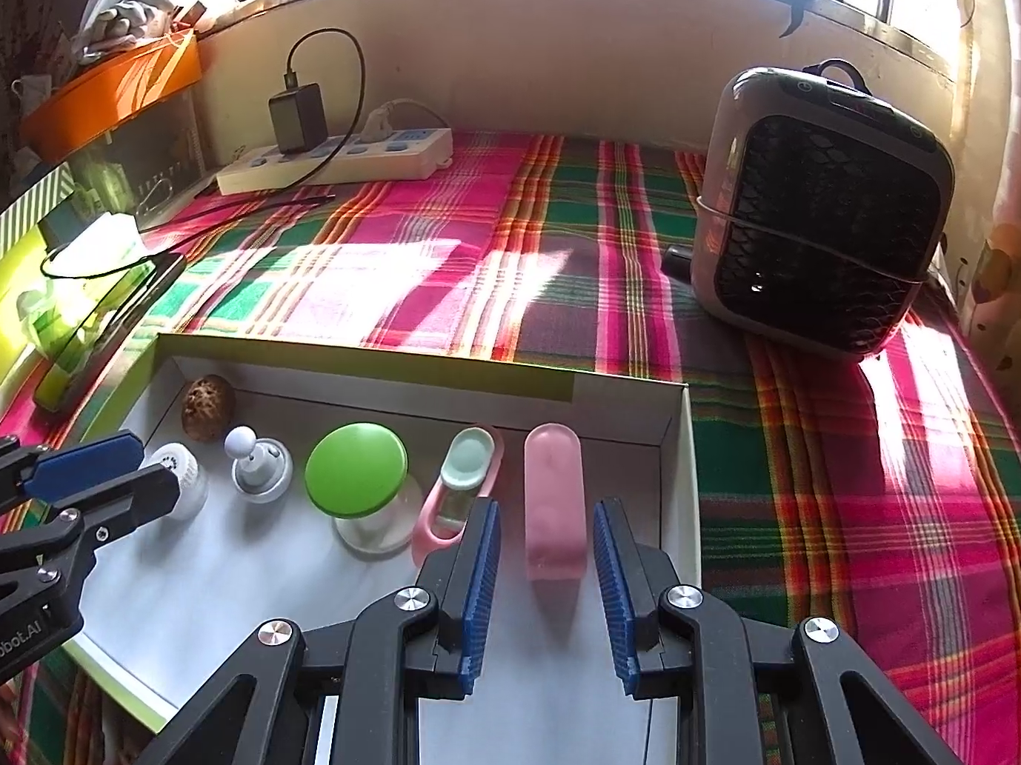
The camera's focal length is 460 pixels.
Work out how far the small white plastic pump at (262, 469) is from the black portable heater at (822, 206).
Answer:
approx. 24.1 centimeters
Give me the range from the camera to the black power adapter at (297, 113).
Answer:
approx. 32.1 centimeters
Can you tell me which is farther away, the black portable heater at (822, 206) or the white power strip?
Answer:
the white power strip
